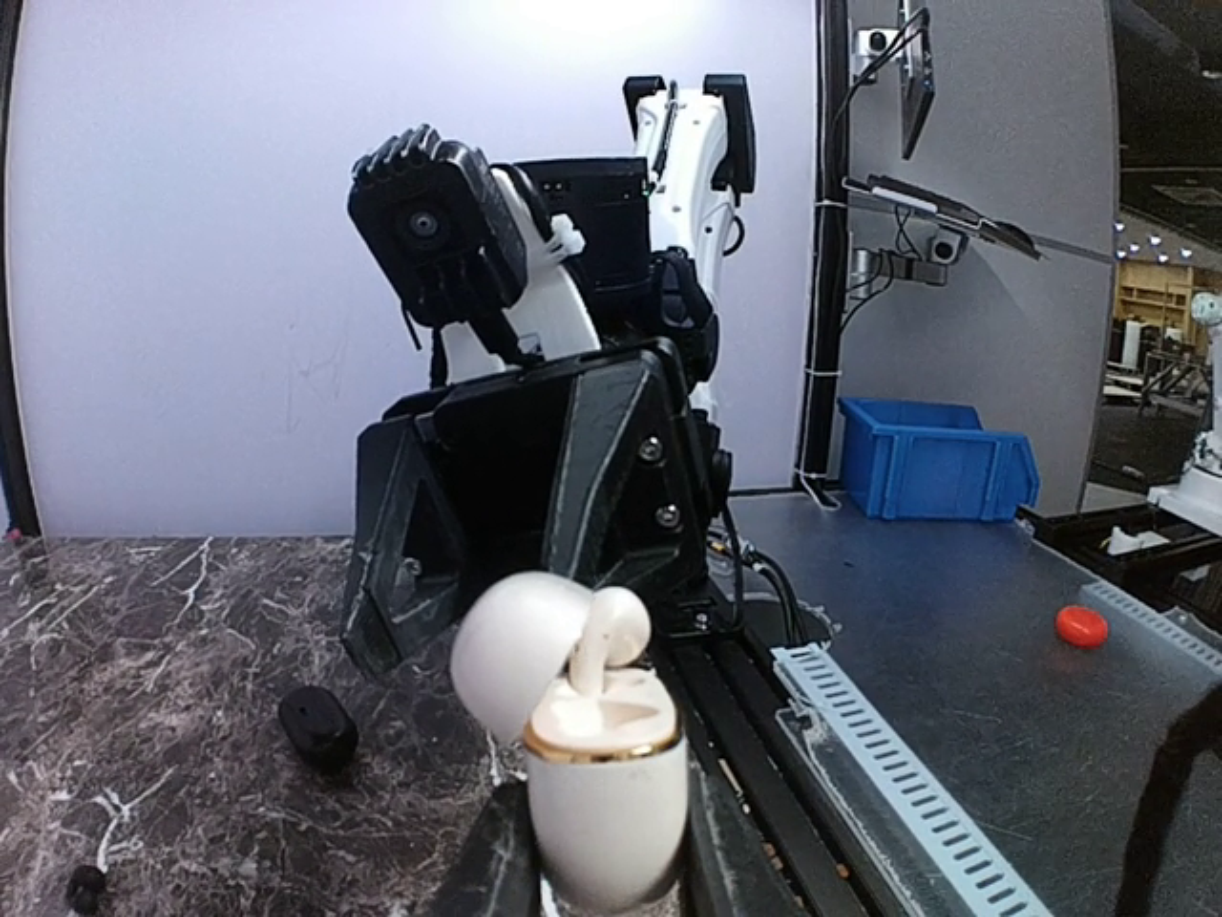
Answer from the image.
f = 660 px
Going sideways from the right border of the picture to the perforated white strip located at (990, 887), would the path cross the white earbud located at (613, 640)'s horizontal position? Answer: No.
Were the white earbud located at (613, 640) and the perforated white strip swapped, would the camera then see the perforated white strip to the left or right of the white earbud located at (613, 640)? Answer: Left.
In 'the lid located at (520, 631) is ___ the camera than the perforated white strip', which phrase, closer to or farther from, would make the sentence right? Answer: Closer to.
